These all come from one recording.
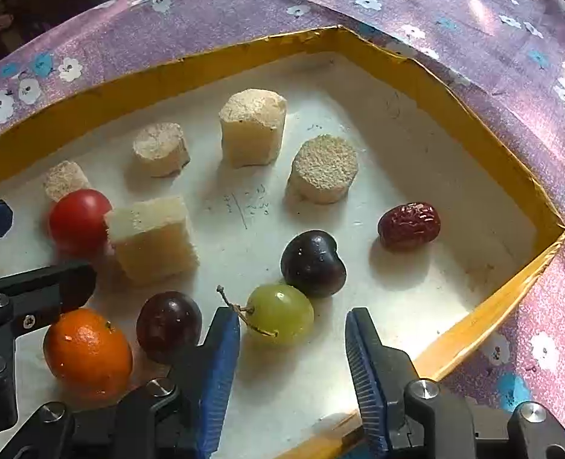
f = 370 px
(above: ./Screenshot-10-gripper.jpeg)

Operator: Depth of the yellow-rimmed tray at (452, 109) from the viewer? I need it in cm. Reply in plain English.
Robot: The depth is 17 centimetres.
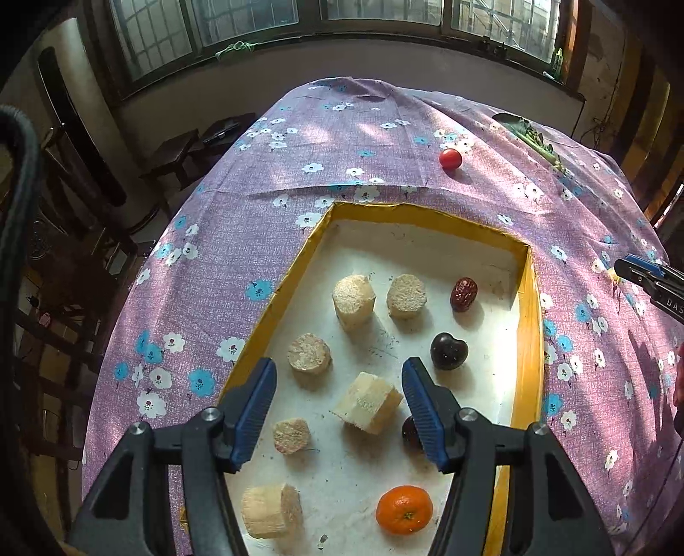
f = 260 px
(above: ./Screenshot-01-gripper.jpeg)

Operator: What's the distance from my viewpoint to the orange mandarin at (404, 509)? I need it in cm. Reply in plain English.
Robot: Somewhere near 11 centimetres.
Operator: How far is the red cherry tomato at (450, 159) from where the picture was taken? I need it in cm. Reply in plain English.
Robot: 28 centimetres, roughly.
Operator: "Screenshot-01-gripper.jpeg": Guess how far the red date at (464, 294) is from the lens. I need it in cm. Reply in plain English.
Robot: Looks like 19 centimetres.
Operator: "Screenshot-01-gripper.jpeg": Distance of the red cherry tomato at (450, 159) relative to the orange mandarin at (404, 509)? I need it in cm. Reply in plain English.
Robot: Roughly 36 centimetres in a straight line.
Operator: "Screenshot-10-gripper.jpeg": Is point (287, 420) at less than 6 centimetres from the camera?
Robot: No.
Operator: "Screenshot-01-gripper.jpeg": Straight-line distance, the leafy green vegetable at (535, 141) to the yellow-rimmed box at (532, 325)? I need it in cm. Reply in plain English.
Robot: About 42 centimetres apart.
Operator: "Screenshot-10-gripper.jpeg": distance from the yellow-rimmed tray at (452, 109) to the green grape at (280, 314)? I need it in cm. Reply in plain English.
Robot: I get 13 centimetres.
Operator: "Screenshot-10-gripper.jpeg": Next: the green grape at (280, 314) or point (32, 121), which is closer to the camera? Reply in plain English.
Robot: The green grape at (280, 314), by the look of it.
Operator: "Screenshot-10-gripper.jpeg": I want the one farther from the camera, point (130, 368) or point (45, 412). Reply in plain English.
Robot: Point (130, 368) is further.
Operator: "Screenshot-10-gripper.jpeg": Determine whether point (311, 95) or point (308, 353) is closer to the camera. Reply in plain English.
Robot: Point (308, 353) is closest.
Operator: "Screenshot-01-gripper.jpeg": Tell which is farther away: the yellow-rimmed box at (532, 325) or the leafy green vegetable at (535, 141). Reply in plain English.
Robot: It's the leafy green vegetable.
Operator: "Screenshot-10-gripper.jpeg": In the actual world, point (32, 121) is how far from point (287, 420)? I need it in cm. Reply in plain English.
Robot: Somewhere around 19 centimetres.
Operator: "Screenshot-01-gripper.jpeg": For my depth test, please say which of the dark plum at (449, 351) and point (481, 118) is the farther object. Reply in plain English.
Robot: Point (481, 118) sits farther back.
